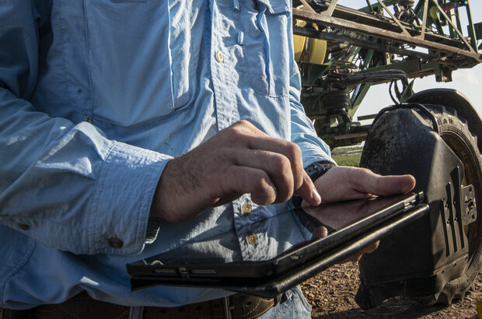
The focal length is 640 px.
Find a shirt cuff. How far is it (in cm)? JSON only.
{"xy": [124, 200], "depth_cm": 54.2}
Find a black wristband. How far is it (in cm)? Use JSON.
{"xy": [313, 176], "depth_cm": 71.8}
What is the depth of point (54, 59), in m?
0.621
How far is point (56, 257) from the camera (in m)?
0.587
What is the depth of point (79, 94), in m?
0.621
